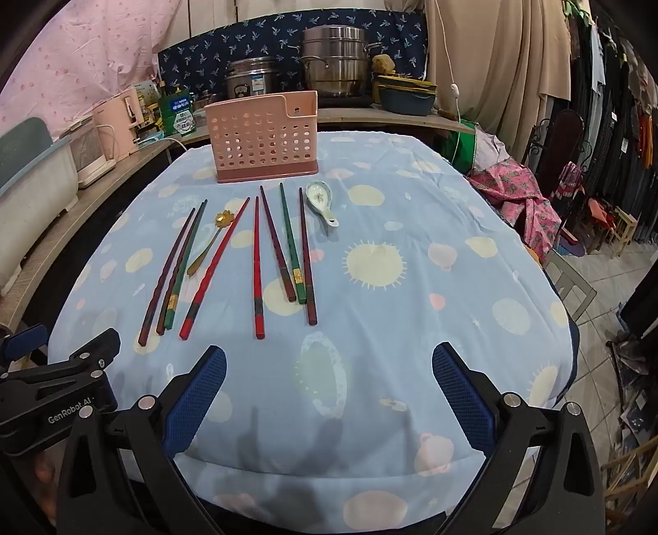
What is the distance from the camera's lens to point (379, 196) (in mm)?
357

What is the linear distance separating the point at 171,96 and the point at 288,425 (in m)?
1.004

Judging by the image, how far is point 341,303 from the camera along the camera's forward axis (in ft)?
0.749

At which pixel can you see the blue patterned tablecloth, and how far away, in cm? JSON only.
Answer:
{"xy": [411, 329], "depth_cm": 20.8}

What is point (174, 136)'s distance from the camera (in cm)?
64.6

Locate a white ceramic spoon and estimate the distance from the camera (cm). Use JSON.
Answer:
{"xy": [323, 202], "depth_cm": 34.4}

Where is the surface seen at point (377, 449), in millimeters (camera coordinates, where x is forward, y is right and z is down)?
(142, 32, 116)

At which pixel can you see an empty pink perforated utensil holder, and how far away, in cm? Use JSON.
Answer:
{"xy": [263, 136], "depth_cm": 35.8}

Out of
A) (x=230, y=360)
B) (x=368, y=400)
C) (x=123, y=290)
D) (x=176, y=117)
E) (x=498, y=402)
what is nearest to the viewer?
(x=498, y=402)

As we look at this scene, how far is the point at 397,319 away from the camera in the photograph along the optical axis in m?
0.216

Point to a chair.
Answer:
[568,288]

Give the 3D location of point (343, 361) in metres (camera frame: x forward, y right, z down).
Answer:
(0.189, 0.010, 0.066)

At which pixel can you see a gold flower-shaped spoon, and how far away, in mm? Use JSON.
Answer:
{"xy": [210, 243], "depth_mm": 293}

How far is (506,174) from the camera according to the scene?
0.780 m

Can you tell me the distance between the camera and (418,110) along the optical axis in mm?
765

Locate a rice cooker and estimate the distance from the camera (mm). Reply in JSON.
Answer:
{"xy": [251, 82], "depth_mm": 794}

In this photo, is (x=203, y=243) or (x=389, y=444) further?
(x=203, y=243)

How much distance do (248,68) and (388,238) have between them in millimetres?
1027

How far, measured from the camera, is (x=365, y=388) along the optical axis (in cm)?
17.3

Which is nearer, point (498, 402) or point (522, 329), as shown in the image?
point (498, 402)

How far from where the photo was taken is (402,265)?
0.261 meters

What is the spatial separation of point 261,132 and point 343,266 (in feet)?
0.882

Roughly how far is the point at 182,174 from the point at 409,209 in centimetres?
46.2
